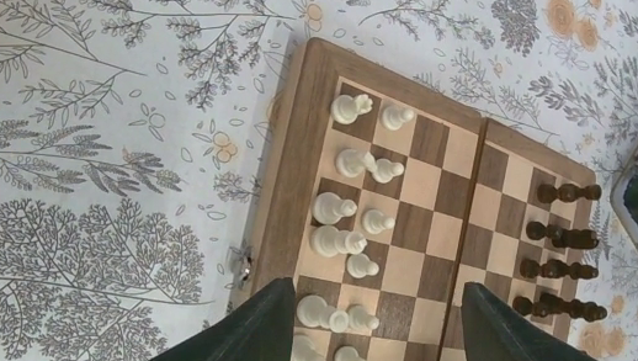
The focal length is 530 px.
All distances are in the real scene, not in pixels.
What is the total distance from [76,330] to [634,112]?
535 millimetres

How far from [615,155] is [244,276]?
399 mm

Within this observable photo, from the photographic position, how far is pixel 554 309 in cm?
40.0

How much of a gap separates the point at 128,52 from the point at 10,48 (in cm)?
5.3

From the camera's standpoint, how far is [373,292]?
34.0 cm

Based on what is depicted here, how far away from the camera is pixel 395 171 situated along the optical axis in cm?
32.7

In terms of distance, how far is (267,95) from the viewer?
1.123 feet

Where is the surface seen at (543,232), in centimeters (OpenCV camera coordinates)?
(17.8, 4.0, 39.8)

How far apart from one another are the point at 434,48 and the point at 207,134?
0.19 meters

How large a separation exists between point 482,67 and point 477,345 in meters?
0.35

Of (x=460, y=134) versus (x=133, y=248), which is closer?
(x=133, y=248)

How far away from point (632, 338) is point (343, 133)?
0.41 meters

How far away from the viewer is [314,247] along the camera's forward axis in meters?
0.32

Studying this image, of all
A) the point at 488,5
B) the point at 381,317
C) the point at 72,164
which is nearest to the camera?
the point at 72,164

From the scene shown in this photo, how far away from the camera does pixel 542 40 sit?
45.9cm

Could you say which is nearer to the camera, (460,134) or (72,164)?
(72,164)

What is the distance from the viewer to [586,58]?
1.601ft

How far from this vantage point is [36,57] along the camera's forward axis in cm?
28.9

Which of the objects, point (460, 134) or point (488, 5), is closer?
point (460, 134)

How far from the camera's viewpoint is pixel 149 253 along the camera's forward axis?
0.31 metres

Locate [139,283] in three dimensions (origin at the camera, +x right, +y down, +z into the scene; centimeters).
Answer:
(-9.8, 5.8, 30.3)

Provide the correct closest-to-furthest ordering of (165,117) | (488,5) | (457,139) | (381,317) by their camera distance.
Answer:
1. (165,117)
2. (381,317)
3. (457,139)
4. (488,5)

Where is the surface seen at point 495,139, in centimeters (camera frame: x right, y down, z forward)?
(13.4, -3.1, 39.3)
